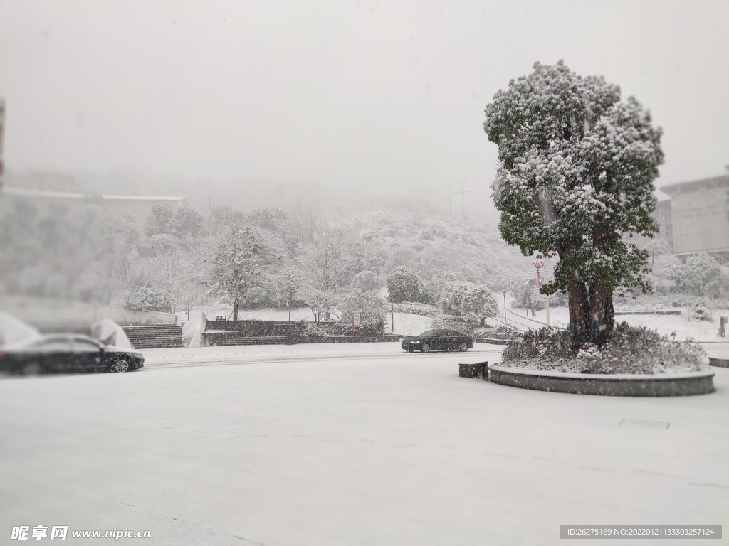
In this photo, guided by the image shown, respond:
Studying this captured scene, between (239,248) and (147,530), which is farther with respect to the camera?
(239,248)

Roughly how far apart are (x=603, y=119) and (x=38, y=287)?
6.88m

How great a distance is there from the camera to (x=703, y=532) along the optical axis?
2156 mm

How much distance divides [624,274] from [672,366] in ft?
4.35

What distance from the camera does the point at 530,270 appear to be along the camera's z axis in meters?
21.5

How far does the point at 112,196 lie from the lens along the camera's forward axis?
853 millimetres

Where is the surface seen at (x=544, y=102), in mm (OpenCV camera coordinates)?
(2678, -2541, 7105)

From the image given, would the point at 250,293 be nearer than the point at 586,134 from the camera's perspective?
No

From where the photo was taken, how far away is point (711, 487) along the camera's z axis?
270cm

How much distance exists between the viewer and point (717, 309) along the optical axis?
5.88m

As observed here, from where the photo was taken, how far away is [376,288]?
2758cm

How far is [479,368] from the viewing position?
323 inches

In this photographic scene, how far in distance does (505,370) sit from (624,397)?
165 centimetres

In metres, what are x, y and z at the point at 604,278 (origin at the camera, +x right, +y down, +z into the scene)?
(3.34, 0.07, 6.67)

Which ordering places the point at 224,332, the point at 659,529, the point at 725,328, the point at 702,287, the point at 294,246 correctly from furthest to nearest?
1. the point at 294,246
2. the point at 224,332
3. the point at 725,328
4. the point at 702,287
5. the point at 659,529

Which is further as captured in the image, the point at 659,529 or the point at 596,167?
the point at 596,167

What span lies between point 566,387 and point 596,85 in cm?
406

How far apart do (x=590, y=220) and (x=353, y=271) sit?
891 inches

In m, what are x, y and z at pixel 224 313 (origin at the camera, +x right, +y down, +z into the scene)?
(-8.07, 2.32, 27.62)

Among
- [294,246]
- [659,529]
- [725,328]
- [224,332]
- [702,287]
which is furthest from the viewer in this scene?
[294,246]

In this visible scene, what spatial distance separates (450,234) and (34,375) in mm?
38567

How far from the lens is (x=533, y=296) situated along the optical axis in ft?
56.7

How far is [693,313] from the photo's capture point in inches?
249
